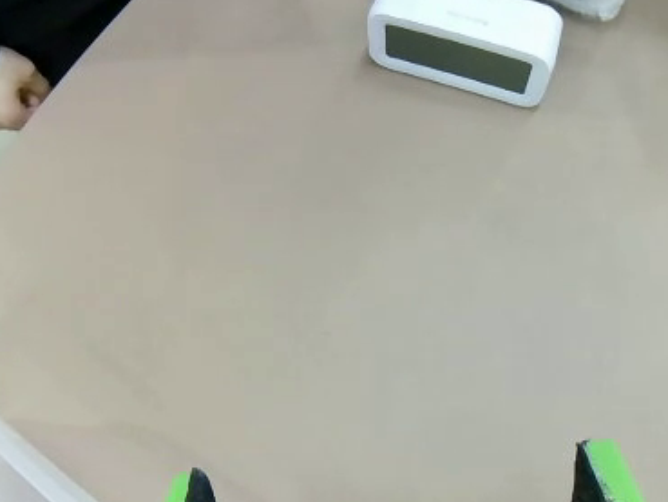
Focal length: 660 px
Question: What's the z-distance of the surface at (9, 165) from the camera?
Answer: Approximately 20.0 in

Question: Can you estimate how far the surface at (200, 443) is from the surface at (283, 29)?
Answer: Approximately 13.0 in

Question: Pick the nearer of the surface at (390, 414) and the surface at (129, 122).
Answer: The surface at (390, 414)

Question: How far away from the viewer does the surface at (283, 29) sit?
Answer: Approximately 20.6 in

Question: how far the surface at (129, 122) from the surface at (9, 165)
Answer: Approximately 4.5 in

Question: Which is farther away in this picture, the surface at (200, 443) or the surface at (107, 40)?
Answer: The surface at (107, 40)

